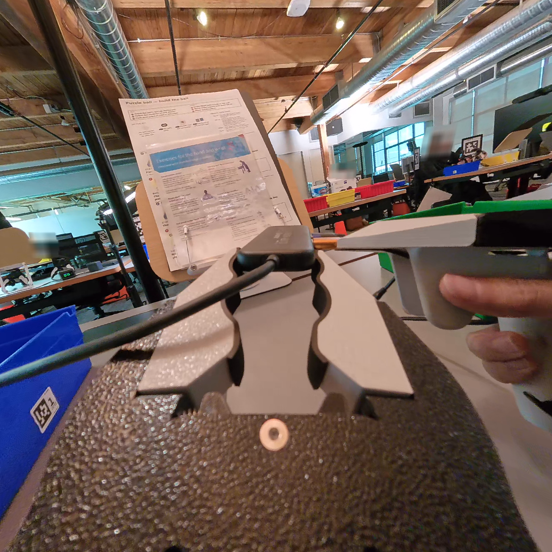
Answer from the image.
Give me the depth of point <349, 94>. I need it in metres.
4.59m.

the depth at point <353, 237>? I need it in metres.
0.14m.

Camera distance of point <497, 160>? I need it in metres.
2.72m.

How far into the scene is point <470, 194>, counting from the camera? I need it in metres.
2.94m.

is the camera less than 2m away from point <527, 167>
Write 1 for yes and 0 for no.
0

